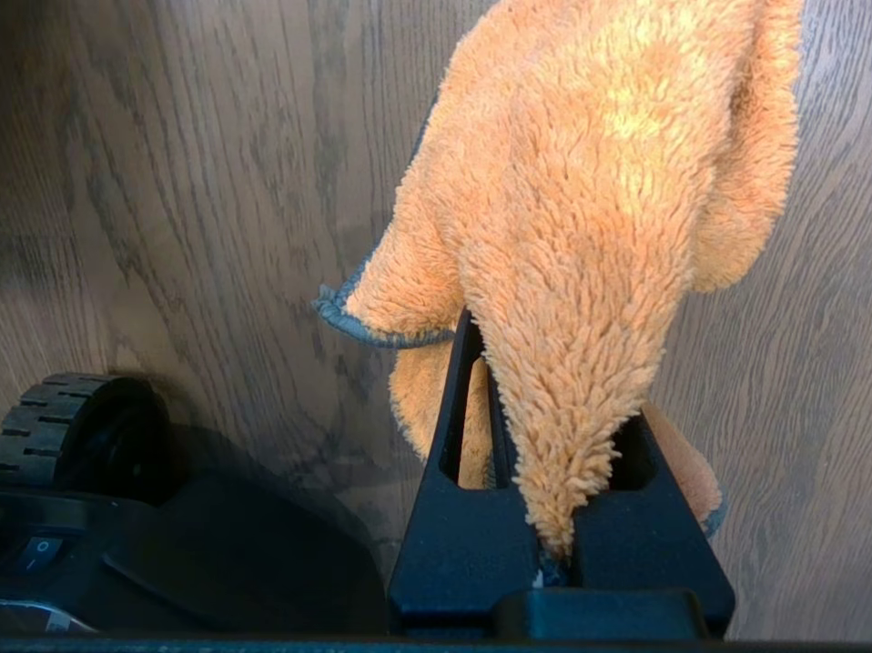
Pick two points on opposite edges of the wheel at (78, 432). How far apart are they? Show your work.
True span ≈ 12.7 cm
Edge pixels: (1, 423), (172, 443)
Apparent span = √((172 - 1)² + (443 - 423)²) = 172 px
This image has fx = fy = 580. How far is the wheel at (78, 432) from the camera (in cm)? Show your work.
Depth = focal length × true span / apparent span = 580 × 12.7 / 172 = 42.8 cm
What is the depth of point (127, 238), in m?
0.446
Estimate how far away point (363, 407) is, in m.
0.493
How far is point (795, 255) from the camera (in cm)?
38.7
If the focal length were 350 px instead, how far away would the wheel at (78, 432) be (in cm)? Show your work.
Depth = focal length × true span / apparent span = 350 × 12.7 / 172 = 25.8 cm
